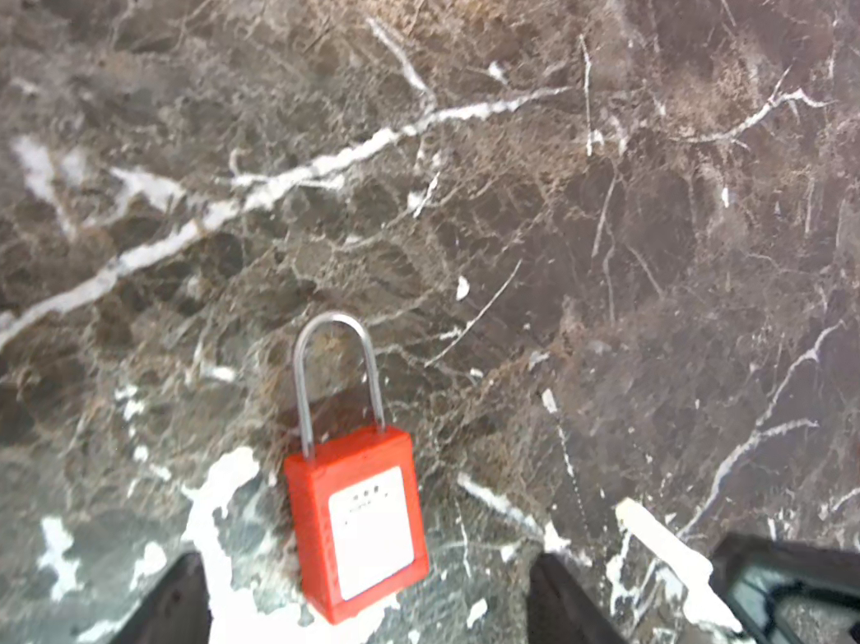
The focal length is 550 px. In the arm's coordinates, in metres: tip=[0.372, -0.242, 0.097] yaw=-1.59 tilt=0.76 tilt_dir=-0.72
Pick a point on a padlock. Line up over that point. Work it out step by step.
Padlock: at (356, 527)
Spot straight below the gripper: (206, 474)
Gap right in the image ≈ 0.040 m
Gap up in the image ≈ -0.016 m
Image right, in the arm's axes = (cos(yaw), sin(yaw)) = (cos(-1.59), sin(-1.59)) = (-0.019, -1.000)
Image up, in the arm's axes = (-sin(yaw), cos(yaw)) = (1.000, -0.019)
Move = gap right * image right + gap up * image up = 0.040 * (-0.019, -1.000) + (-0.016) * (1.000, -0.019) = (-0.017, -0.040) m
New position = tip + move = (0.372, -0.242) + (-0.017, -0.040) = (0.355, -0.282) m
Length of the move = sqrt((-0.017)^2 + (-0.040)^2) = 0.043 m
Lined up already (within 0.02 m)? 0.043 >= 0.02, so no
